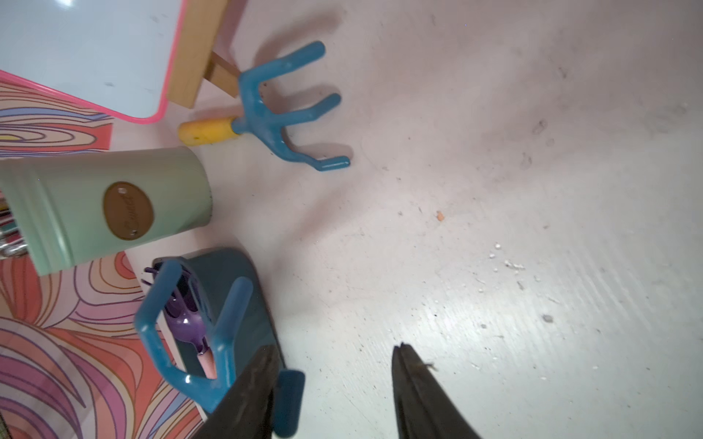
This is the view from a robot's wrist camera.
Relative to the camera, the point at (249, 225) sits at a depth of 11 in.
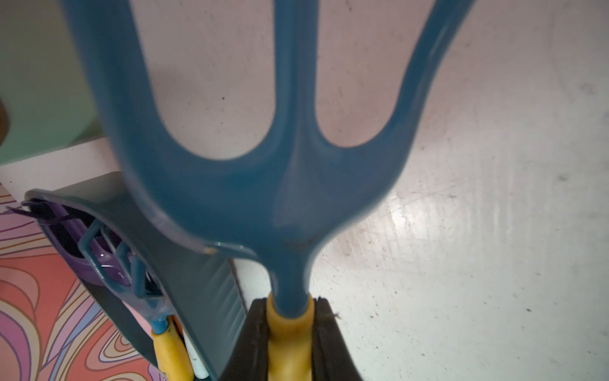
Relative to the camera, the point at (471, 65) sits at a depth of 3 in.
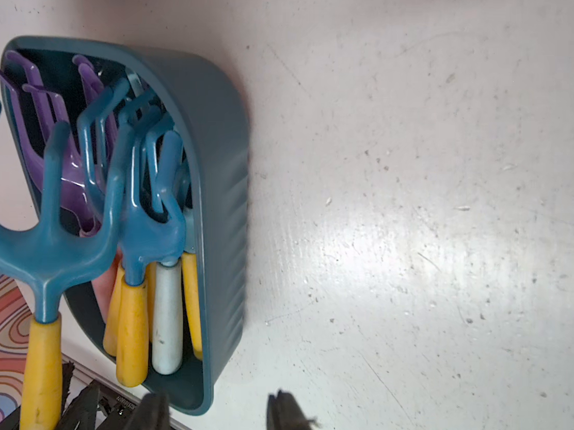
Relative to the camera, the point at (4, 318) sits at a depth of 23 in.
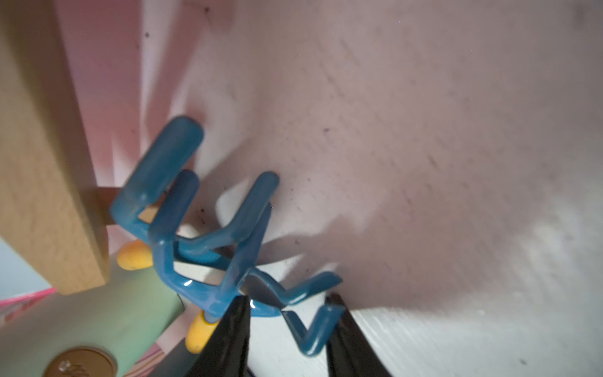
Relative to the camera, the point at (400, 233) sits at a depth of 3 in.
